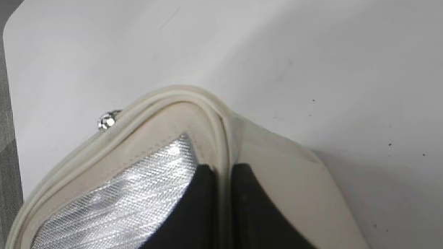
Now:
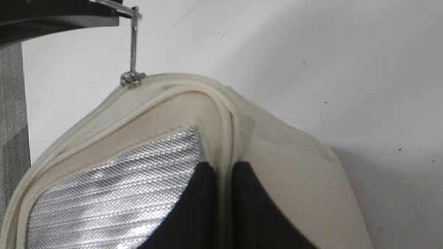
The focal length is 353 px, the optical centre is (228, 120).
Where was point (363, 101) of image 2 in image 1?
[347, 102]
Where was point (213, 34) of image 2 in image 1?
[195, 45]
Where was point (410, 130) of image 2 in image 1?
[394, 128]
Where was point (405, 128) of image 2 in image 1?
[389, 126]
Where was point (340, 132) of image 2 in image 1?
[326, 134]
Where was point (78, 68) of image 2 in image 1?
[59, 86]
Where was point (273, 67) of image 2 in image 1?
[257, 74]
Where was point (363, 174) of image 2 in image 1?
[353, 174]
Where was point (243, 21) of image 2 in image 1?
[224, 30]
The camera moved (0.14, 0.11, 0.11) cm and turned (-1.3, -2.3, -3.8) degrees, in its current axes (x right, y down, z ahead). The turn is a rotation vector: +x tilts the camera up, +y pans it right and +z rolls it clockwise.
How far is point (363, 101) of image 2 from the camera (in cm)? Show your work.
Match in image 1: (347, 102)
Lens distortion: small
With the camera's turn undone = (347, 102) rotated by (1.3, 2.3, 3.8) degrees = (364, 102)
Shift in x = 364 - 363 = 1 px, too small to triangulate
Estimated depth ~ 23.4 cm
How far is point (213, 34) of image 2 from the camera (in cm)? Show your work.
Match in image 1: (195, 45)
Lens distortion: small
With the camera's turn undone = (195, 45) rotated by (1.3, 2.3, 3.8) degrees = (214, 35)
Shift in x = 214 - 213 = 1 px, too small to triangulate
Estimated depth ~ 33.1 cm
